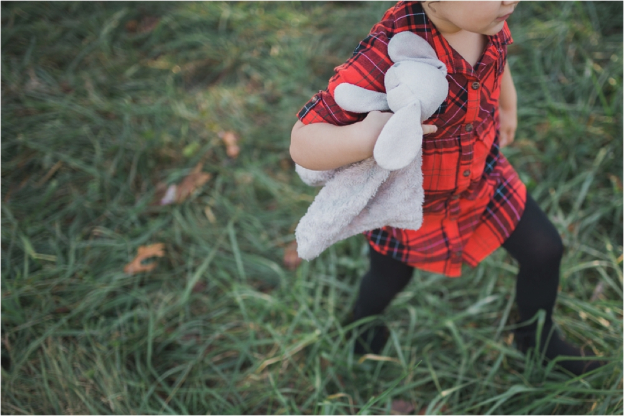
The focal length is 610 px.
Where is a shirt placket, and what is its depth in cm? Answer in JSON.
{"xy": [462, 171], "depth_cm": 75.1}
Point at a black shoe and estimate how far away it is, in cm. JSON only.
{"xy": [556, 349], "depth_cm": 94.3}
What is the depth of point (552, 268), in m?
0.834
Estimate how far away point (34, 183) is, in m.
1.296
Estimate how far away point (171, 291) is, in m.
1.169
